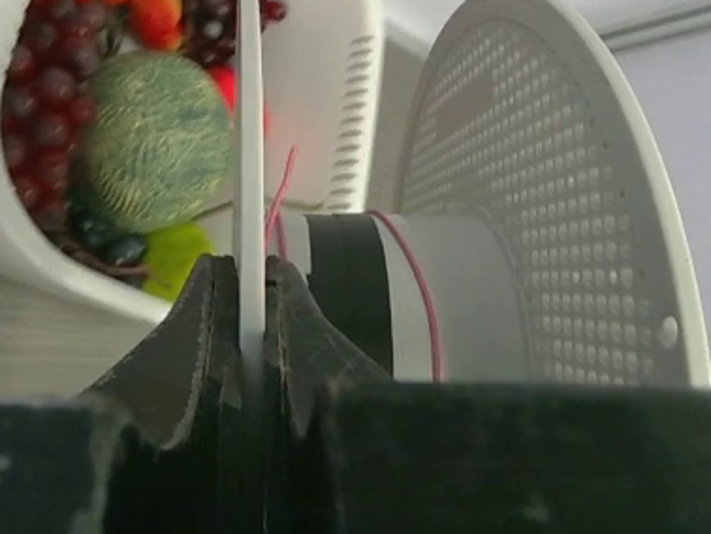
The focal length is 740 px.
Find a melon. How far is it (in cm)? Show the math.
Position in the image: (157, 143)
Endpoints: (158, 53), (158, 228)
Size in pixels = 228 - 53 = 175 px
Real size ≈ 11.1 cm
Distance = focal length · real size / size in pixels = 740 · 11.1 / 175 = 46.9 cm
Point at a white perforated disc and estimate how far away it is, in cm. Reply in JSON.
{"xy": [529, 140], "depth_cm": 15.5}
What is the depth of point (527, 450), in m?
0.03
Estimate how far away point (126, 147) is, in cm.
44.4
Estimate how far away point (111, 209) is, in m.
0.46
